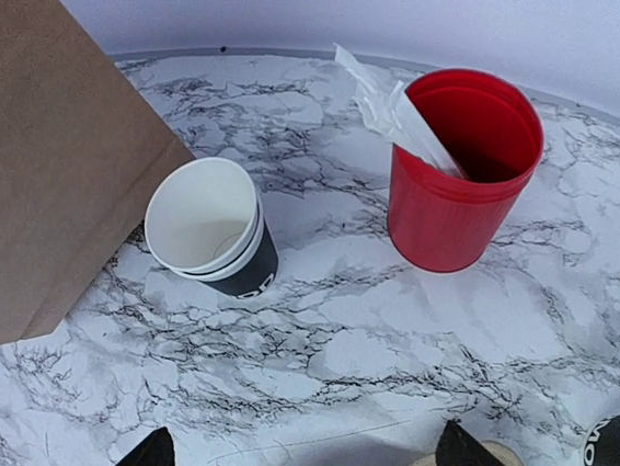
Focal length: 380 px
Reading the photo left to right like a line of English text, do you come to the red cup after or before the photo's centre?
after
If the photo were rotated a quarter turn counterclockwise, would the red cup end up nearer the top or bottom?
top
